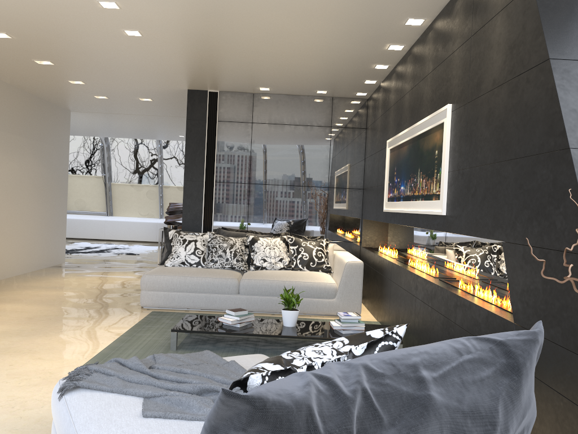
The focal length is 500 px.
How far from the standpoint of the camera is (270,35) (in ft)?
15.6

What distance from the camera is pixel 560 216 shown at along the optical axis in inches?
84.8

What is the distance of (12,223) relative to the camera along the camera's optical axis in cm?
768

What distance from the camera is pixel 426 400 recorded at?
1.11 meters

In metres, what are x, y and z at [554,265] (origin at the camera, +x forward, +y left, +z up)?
(2.19, -1.16, -0.21)

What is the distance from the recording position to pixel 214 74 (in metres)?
6.31

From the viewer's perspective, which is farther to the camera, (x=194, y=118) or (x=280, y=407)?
(x=194, y=118)

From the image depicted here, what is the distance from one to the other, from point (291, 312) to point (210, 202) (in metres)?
3.12

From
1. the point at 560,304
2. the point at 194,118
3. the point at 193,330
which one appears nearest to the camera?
the point at 560,304

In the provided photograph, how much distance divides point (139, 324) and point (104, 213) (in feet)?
35.6

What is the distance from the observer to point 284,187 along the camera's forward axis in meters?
7.26

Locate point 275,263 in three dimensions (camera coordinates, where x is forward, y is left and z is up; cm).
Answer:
(647, 18, -60)

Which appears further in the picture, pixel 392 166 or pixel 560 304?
pixel 392 166

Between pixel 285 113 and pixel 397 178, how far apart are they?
8.56ft

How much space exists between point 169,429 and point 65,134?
8.77 m

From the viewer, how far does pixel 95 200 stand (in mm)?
15108

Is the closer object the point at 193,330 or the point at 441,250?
the point at 193,330

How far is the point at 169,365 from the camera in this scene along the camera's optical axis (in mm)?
2398

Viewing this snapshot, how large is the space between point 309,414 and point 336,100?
6.65 meters

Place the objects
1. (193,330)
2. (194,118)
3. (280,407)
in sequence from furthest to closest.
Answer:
1. (194,118)
2. (193,330)
3. (280,407)

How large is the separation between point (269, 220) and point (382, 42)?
3230mm

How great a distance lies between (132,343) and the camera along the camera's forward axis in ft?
14.5

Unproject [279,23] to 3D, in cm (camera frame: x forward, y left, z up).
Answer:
(442, 9, 171)
